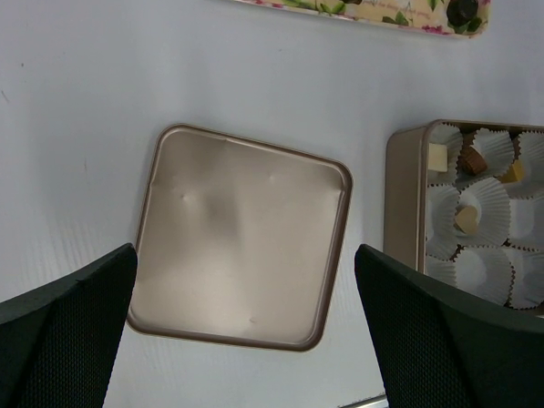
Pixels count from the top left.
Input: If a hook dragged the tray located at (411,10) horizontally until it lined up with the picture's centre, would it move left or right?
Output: left
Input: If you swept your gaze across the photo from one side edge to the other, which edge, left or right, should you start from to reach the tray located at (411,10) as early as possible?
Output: right
